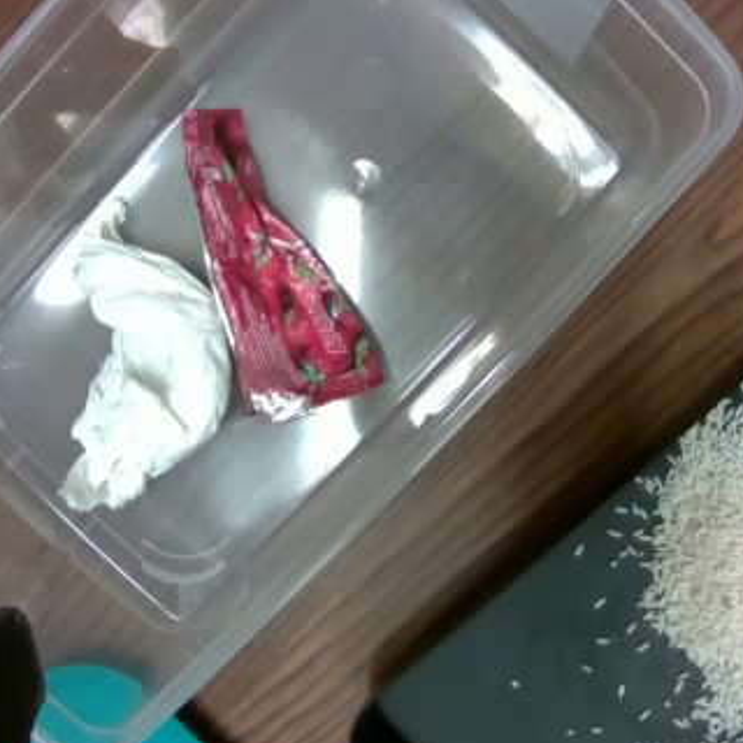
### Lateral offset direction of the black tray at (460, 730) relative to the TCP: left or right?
right

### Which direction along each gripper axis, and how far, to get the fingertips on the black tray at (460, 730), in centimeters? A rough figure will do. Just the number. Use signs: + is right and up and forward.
(3, -23, 18)

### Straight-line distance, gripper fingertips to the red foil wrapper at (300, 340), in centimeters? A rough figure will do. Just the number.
23

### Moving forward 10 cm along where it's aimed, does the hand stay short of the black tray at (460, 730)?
yes

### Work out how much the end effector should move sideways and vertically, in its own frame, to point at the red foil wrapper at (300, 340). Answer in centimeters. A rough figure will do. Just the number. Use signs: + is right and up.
(-4, -5)

